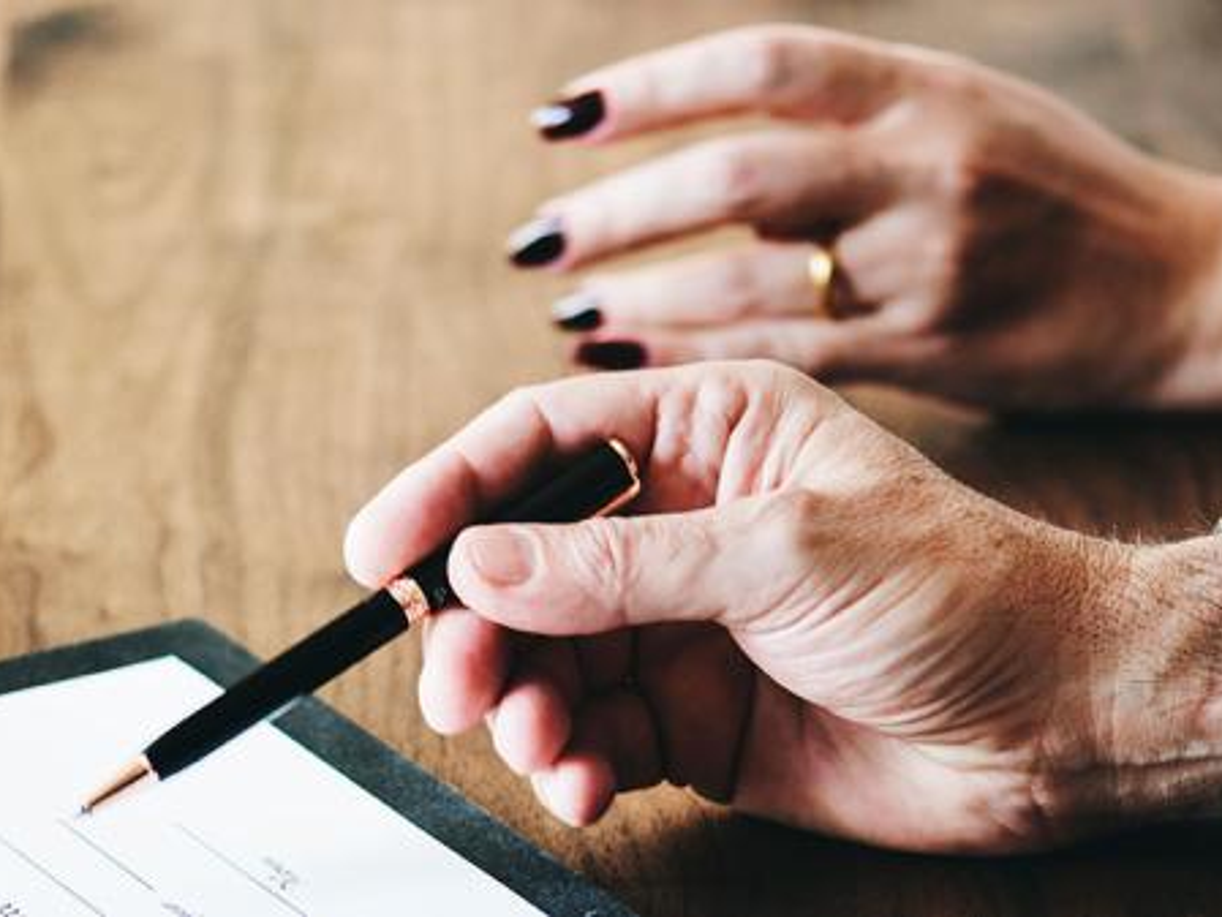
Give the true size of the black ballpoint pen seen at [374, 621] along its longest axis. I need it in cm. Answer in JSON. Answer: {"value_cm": 13}
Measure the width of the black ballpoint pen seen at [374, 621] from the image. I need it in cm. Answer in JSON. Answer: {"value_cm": 1}
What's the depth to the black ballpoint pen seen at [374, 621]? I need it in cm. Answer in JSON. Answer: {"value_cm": 84}
